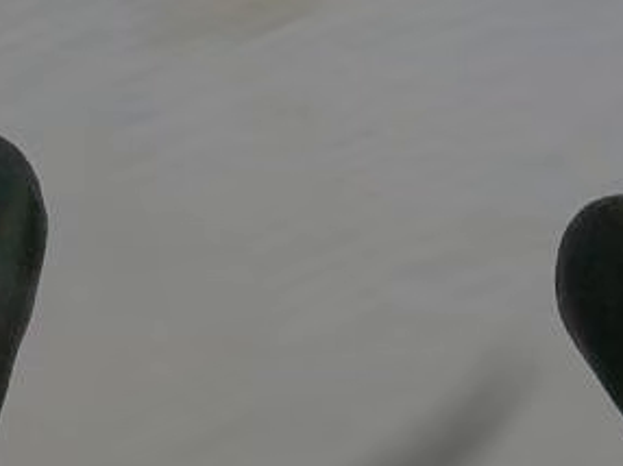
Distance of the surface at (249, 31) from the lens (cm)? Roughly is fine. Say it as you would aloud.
Seventeen centimetres
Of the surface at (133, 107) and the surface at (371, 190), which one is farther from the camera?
The surface at (371, 190)
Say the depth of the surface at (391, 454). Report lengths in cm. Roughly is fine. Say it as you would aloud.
Twenty-nine centimetres
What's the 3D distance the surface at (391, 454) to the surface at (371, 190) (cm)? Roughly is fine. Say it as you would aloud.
Eleven centimetres
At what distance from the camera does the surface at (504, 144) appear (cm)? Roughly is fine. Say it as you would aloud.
Twenty-one centimetres
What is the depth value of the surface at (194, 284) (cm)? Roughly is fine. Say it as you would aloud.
Twenty-two centimetres
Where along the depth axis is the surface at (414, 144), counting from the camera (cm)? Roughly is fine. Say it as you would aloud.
Twenty-one centimetres
